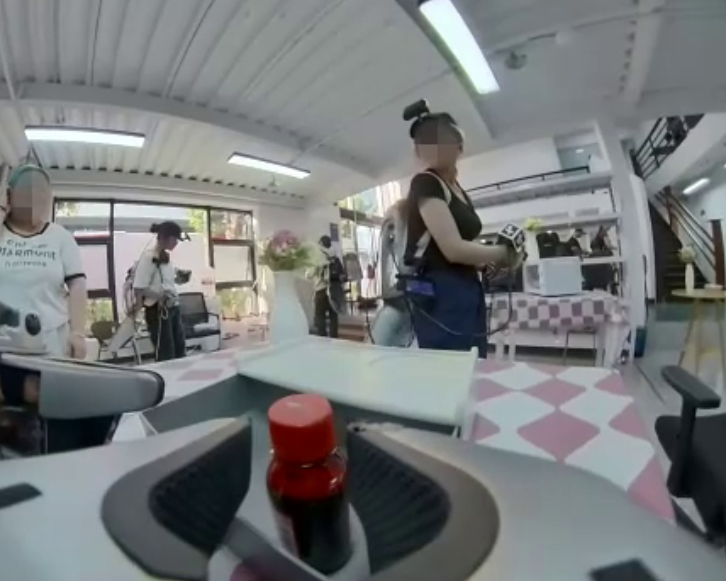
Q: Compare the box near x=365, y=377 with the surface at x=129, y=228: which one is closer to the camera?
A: box near x=365, y=377
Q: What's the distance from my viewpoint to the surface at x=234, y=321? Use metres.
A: 3.95
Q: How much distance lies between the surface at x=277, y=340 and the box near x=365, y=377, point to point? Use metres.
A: 0.42
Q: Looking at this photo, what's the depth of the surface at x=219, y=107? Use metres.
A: 2.09
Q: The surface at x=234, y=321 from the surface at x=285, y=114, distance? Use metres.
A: 3.25
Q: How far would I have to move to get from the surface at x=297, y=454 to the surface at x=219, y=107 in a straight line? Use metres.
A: 3.19
